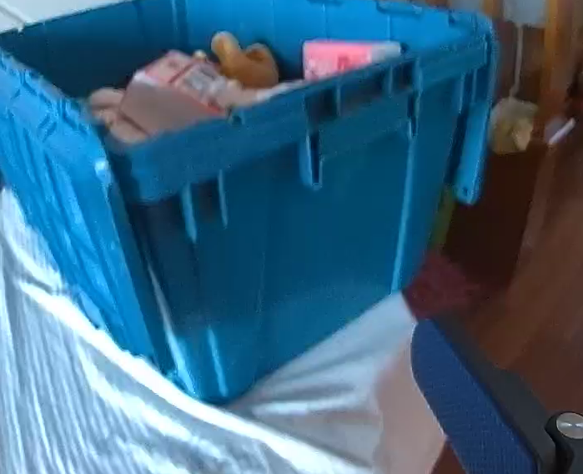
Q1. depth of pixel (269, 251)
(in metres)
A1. Looks like 0.375 m.

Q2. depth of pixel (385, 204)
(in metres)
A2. Looks like 0.467 m.

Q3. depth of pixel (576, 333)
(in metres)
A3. Looks like 1.467 m.

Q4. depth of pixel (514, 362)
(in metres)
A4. Looks like 1.406 m.

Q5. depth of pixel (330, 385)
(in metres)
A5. Looks like 0.484 m.

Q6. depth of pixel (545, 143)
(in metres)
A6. Looks like 1.344 m.

